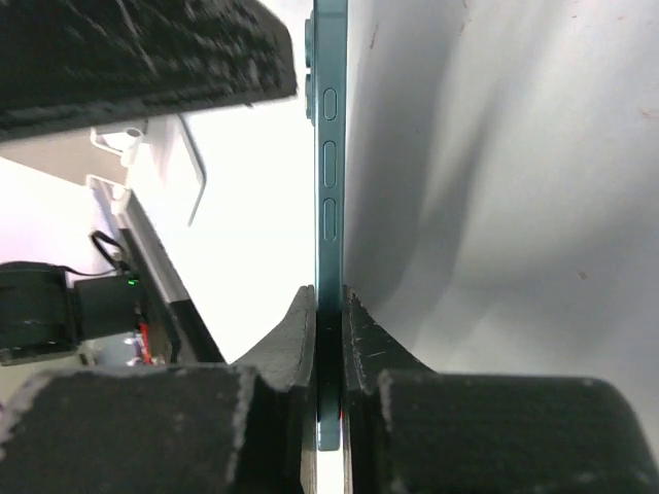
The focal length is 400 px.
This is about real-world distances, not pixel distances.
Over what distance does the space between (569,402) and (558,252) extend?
0.297 ft

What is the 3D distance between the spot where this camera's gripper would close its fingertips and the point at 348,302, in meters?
0.03

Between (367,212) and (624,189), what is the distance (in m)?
0.09

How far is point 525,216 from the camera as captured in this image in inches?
4.64

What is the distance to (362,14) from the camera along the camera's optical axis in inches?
6.33

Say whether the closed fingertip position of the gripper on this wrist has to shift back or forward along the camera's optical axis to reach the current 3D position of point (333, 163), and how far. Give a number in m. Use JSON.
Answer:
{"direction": "back", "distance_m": 0.047}

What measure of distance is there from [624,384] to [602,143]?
0.203 feet

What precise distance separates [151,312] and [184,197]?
0.483ft

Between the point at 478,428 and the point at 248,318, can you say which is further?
the point at 248,318

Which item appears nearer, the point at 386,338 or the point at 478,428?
the point at 478,428

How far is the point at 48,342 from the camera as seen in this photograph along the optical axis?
34.8 centimetres

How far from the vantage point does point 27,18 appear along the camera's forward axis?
0.06 metres

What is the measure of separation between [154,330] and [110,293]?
2.33 inches

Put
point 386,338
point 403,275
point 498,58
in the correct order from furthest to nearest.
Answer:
point 403,275
point 498,58
point 386,338

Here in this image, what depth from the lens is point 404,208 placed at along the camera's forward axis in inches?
6.05

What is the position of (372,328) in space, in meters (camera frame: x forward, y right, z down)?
(0.101, 0.010, 0.020)

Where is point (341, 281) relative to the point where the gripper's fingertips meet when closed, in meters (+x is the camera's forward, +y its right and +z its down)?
(-0.037, 0.003, -0.008)

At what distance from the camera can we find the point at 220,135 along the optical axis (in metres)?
0.27

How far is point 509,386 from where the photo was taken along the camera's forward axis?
34 millimetres

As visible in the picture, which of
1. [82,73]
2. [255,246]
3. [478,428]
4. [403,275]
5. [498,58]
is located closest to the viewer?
[478,428]

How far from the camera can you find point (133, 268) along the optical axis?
0.44 m

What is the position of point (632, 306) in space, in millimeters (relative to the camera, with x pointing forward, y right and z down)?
(99, 74, 14)

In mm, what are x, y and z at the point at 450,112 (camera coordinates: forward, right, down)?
(134, 39, -46)

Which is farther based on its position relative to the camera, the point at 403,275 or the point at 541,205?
the point at 403,275

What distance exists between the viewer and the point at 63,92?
6.3cm

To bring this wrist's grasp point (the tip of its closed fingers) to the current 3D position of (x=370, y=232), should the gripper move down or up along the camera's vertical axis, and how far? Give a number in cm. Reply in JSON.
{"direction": "up", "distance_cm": 2.4}

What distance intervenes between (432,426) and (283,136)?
198 mm
